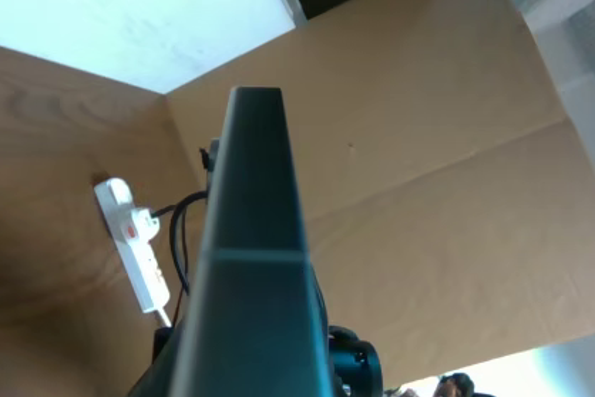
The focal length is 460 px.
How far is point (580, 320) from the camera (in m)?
0.90
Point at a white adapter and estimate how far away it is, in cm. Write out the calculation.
Location: (133, 224)
Edge pixels: (114, 179), (165, 304)
Size in the image = √((165 - 114)² + (304 - 179)²) = 135 px
Actual size ≈ 20.5 cm
Depth = focal length × actual size / size in the image = 460 × 20.5 / 135 = 69.9 cm
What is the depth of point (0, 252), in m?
0.48
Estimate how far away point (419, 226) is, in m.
0.97
